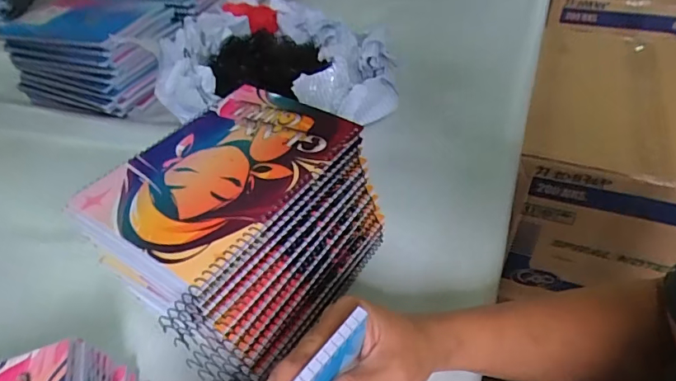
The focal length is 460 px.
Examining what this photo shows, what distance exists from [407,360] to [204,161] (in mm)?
220

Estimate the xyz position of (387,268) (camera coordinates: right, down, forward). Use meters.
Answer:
(0.049, 0.078, 0.464)

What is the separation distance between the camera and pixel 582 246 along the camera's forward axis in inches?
27.15

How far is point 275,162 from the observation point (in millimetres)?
371

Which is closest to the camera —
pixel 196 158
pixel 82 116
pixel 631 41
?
pixel 196 158

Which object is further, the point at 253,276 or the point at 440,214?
the point at 440,214

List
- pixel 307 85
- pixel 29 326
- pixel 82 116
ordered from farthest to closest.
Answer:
pixel 82 116 > pixel 307 85 > pixel 29 326

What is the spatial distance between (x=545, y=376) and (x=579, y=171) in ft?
1.19

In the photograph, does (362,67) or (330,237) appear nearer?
(330,237)

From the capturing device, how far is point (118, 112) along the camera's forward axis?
679mm

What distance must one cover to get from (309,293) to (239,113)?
17.6 cm

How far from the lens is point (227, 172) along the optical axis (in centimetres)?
36.7

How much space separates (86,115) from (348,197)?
47.5 cm

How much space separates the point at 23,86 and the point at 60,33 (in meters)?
0.14

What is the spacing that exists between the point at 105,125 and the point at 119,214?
38.3 cm

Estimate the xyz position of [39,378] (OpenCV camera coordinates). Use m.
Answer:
(-0.196, 0.124, 0.304)

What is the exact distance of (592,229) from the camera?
26.09 inches

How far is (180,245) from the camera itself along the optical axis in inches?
12.35

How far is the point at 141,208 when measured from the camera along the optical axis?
340mm

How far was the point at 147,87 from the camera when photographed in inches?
26.75

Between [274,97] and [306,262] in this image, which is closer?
[306,262]

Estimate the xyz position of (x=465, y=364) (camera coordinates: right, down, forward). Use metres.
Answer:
(0.089, 0.121, 0.323)

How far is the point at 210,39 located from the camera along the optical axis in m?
0.65
